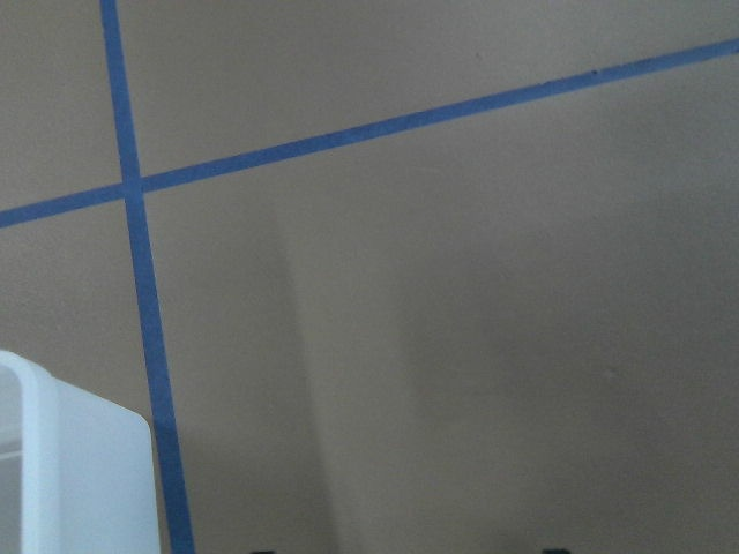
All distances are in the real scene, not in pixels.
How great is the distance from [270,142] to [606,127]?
0.589 feet

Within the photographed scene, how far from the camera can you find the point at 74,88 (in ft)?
0.977

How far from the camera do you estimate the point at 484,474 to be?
0.789 ft

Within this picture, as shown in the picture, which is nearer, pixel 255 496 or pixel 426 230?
pixel 255 496

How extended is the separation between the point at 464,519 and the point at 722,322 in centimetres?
15.6

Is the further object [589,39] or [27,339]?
[589,39]

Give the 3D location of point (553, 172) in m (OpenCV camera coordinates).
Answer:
(0.096, -0.056, 0.280)

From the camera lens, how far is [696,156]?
11.09 inches

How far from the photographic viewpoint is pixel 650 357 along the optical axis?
0.835 ft

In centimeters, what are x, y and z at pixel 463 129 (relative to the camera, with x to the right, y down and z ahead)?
(5.0, -8.1, 28.8)

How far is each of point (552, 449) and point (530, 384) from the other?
0.098ft

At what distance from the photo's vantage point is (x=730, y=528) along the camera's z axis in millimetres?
236

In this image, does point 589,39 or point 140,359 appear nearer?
point 140,359

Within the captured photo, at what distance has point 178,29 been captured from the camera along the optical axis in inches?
12.15

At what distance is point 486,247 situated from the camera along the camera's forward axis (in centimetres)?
26.9

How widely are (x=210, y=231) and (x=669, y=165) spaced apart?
0.240m

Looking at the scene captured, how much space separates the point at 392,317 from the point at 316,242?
54 mm

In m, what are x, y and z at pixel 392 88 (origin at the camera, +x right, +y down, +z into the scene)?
(0.012, -0.105, 0.295)

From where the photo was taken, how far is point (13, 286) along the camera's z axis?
26.5cm

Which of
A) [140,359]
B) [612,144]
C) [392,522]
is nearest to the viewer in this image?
[392,522]

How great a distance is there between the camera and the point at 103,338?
25.9cm

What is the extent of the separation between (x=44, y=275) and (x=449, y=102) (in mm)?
228

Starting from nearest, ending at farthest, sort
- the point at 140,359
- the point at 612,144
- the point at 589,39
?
the point at 140,359 < the point at 612,144 < the point at 589,39
